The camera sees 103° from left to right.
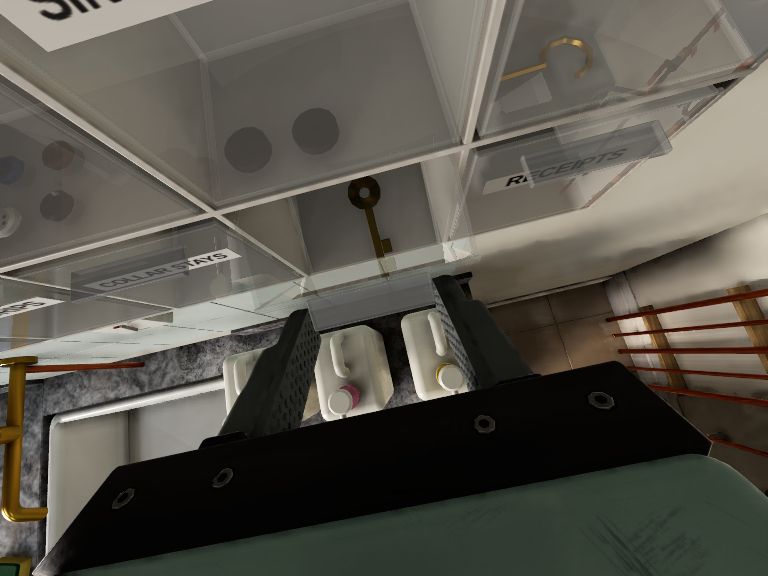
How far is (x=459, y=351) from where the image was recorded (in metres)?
0.106

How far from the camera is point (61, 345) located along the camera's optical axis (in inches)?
23.05

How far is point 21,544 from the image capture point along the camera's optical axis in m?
0.811

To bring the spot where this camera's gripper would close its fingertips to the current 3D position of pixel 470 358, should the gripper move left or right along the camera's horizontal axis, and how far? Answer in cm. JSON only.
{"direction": "right", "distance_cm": 3.0}

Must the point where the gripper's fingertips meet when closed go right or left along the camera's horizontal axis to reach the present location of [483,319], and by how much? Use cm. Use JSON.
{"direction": "right", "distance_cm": 3.9}

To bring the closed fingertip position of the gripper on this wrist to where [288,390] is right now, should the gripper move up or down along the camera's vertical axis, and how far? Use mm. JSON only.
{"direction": "down", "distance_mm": 24}

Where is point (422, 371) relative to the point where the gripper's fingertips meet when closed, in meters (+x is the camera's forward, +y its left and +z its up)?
(0.423, -0.077, -0.146)

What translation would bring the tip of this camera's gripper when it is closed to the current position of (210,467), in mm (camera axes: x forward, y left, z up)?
(-91, 30, -25)

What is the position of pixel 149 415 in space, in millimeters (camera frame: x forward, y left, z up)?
(1081, 828, -450)

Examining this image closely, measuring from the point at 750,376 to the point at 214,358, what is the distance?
5.242 feet

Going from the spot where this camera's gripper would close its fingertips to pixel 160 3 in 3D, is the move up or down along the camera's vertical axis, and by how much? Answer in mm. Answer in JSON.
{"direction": "up", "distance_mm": 66}

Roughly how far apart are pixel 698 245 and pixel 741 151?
90.2 centimetres

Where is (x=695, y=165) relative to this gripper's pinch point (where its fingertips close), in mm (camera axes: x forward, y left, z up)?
(271, -435, 180)

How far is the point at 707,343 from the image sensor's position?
1.121m

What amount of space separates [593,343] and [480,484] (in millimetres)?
1844

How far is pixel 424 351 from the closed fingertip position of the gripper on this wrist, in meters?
0.452

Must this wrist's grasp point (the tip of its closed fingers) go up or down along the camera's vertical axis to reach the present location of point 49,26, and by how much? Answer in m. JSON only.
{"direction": "up", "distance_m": 0.061}

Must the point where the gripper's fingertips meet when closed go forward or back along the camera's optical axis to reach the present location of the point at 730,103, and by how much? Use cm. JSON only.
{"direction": "forward", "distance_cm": 14.3}

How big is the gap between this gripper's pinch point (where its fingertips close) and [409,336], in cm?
45.3

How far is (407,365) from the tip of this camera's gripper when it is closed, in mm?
672
